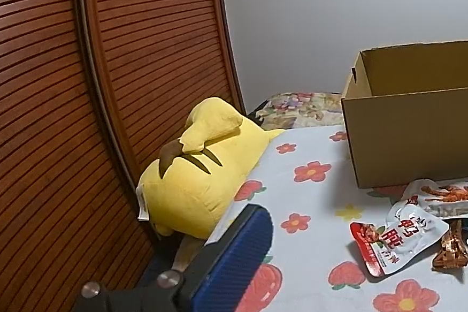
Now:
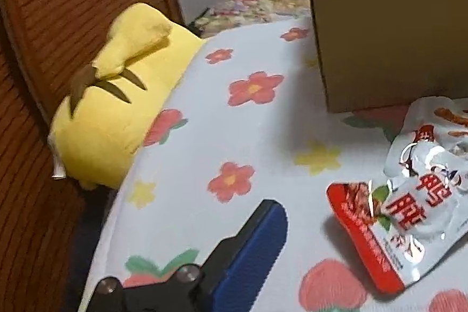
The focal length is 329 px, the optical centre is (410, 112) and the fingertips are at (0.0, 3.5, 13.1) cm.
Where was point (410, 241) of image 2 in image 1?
[392, 254]
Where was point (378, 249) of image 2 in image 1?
[374, 255]
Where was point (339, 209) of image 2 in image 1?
[355, 235]
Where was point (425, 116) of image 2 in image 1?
[415, 191]
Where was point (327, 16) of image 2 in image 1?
[354, 132]
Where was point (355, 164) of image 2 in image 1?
[370, 215]
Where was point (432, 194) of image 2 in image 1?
[407, 230]
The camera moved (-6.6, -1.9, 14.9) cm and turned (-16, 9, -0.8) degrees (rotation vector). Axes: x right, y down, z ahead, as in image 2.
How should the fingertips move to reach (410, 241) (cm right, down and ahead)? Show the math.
In image 1: (392, 254)
Lens distortion: too large to triangulate
Depth by eye ≈ 16.7 cm
Right of the camera ≈ 0.0 cm
Down from the camera ≈ 6.9 cm
From the fingertips = (right, down, depth) - fingertips = (0.0, 6.9, 16.7) - (0.0, 3.5, 13.1) = (0.0, 3.4, 3.6) cm
Would the fingertips close on that exact spot? no
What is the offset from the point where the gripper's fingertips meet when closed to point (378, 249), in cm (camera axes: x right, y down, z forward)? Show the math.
In image 1: (374, 255)
Lens distortion: too large to triangulate
Depth by eye ≈ 15.3 cm
Right of the camera ≈ -1.6 cm
Down from the camera ≈ 6.8 cm
From the fingertips = (right, down, depth) - fingertips = (-1.6, 6.8, 15.3) - (0.0, 3.5, 13.1) = (-1.6, 3.3, 2.2) cm
Would the fingertips close on that exact spot? no
